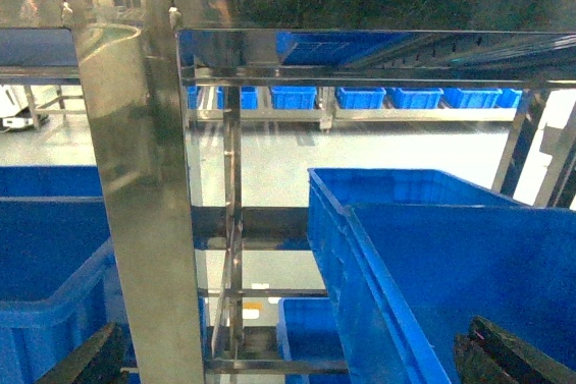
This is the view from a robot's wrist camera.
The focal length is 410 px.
my fingertips and the wide post located at (143, 243): how far apart, in cm? Roughly is fine.
about 11 cm
